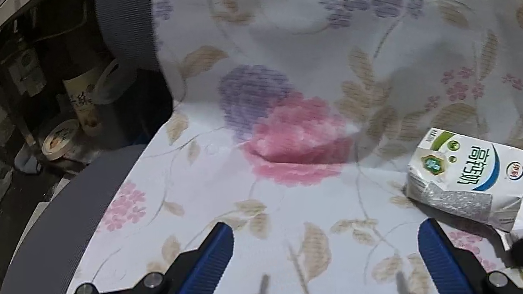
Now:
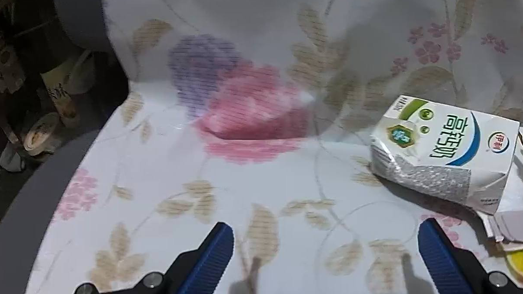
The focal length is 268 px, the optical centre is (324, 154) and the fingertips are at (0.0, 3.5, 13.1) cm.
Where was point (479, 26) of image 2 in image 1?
[500, 67]
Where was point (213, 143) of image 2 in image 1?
[261, 165]
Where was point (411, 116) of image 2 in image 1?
[440, 147]
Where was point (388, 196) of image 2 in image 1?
[421, 217]
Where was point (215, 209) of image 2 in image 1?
[269, 226]
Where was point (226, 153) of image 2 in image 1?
[275, 175]
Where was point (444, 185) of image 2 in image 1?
[470, 207]
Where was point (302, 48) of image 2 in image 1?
[351, 85]
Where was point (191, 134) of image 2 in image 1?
[239, 155]
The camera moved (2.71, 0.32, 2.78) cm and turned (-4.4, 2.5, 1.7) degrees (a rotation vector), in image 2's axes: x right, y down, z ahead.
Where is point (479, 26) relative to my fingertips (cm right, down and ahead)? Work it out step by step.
In image 1: (500, 67)
Lens distortion: too large to triangulate
Depth by eye ≈ 17.2 cm
Right of the camera ≈ 12.5 cm
Down from the camera ≈ -10.3 cm
From the fingertips = (right, down, depth) - fingertips = (12.5, -10.3, 17.2) - (0.0, 3.5, 13.1) = (12.5, -13.8, 4.1) cm
Would closing now pinch that exact spot? no
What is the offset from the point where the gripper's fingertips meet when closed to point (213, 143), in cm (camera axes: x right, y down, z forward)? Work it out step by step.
In image 1: (261, 165)
Lens distortion: too large to triangulate
Depth by eye ≈ 22.4 cm
Right of the camera ≈ -9.9 cm
Down from the camera ≈ -1.0 cm
From the fingertips = (right, down, depth) - fingertips = (-9.9, -1.0, 22.4) - (0.0, 3.5, 13.1) = (-9.9, -4.5, 9.3) cm
Would closing now pinch that exact spot? no
